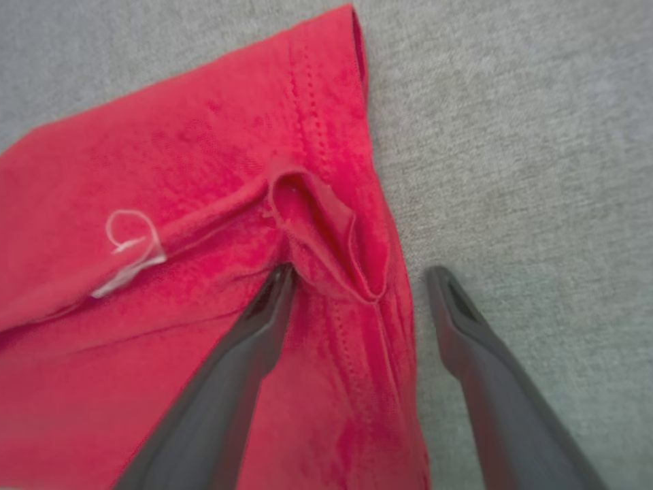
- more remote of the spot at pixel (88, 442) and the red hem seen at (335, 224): spot at pixel (88, 442)
